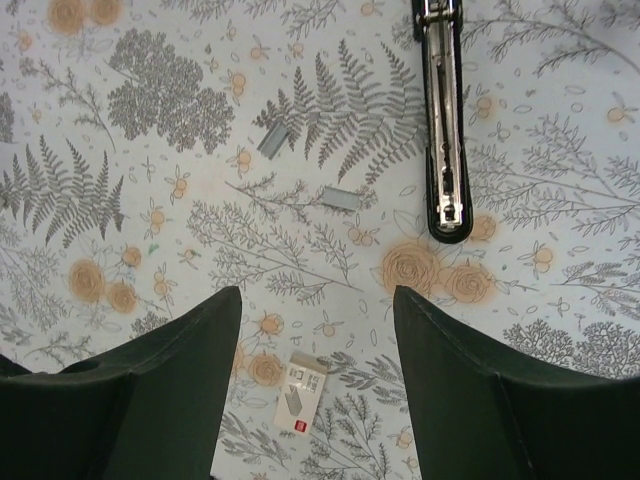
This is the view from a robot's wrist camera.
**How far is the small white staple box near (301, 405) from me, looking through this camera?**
Around 0.297 meters.

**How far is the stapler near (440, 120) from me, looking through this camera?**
Around 0.244 meters.

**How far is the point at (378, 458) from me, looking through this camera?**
Around 0.302 meters.

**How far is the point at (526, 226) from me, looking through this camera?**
Around 0.262 meters.

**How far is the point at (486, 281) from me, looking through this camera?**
Around 0.271 meters.

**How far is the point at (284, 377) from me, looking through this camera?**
Around 0.317 meters.

